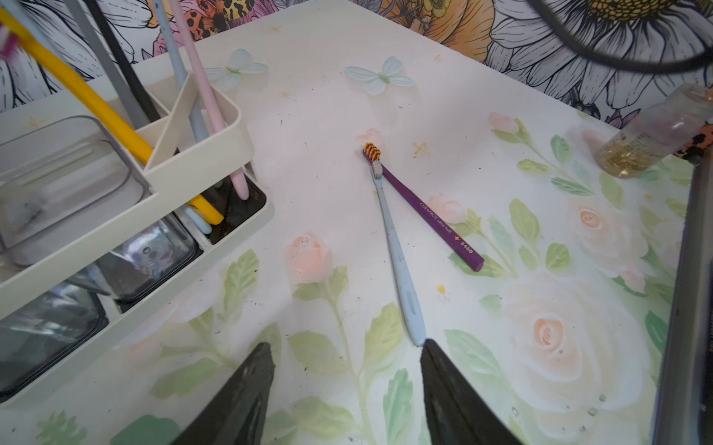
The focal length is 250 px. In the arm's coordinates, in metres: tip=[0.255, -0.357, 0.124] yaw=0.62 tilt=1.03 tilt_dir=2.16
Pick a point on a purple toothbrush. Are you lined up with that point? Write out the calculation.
Purple toothbrush: at (466, 252)
Where the gripper would land if it went straight down: (341, 370)
Error right in the image ≈ 0.122 m
Error up in the image ≈ 0.093 m
Image right, in the arm's axes = (cos(yaw), sin(yaw)) = (cos(0.62), sin(0.62)) = (0.814, 0.581)
Image up, in the arm's axes = (-sin(yaw), cos(yaw)) = (-0.581, 0.814)
Move = error right · image right + error up · image up = 0.122 · (0.814, 0.581) + 0.093 · (-0.581, 0.814) = (0.045, 0.147) m
Goal = tip + move = (0.255, -0.357) + (0.045, 0.147) = (0.300, -0.210) m
Length of the move = √(0.045² + 0.147²) = 0.154 m
Lined up (within 0.02 m)? 0.154 ≥ 0.02, so no
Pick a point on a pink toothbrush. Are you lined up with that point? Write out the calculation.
Pink toothbrush: at (204, 85)
Where the gripper would land if it went straight down: (341, 370)
Error right in the image ≈ -0.105 m
Error up in the image ≈ 0.167 m
Image right, in the arm's axes = (cos(yaw), sin(yaw)) = (cos(0.62), sin(0.62)) = (0.814, 0.581)
Image up, in the arm's axes = (-sin(yaw), cos(yaw)) = (-0.581, 0.814)
Move = error right · image right + error up · image up = -0.105 · (0.814, 0.581) + 0.167 · (-0.581, 0.814) = (-0.182, 0.075) m
Goal = tip + move = (0.255, -0.357) + (-0.182, 0.075) = (0.073, -0.282) m
Length of the move = √((-0.182)² + 0.075²) = 0.197 m
Lined up (within 0.02 m)? 0.197 ≥ 0.02, so no
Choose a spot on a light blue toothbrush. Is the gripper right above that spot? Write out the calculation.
Light blue toothbrush: at (404, 284)
Where the gripper would land if it went straight down: (341, 370)
Error right in the image ≈ 0.058 m
Error up in the image ≈ 0.063 m
Image right, in the arm's axes = (cos(yaw), sin(yaw)) = (cos(0.62), sin(0.62)) = (0.814, 0.581)
Image up, in the arm's axes = (-sin(yaw), cos(yaw)) = (-0.581, 0.814)
Move = error right · image right + error up · image up = 0.058 · (0.814, 0.581) + 0.063 · (-0.581, 0.814) = (0.011, 0.085) m
Goal = tip + move = (0.255, -0.357) + (0.011, 0.085) = (0.266, -0.272) m
Length of the move = √(0.011² + 0.085²) = 0.086 m
Lined up (within 0.02 m)? 0.086 ≥ 0.02, so no
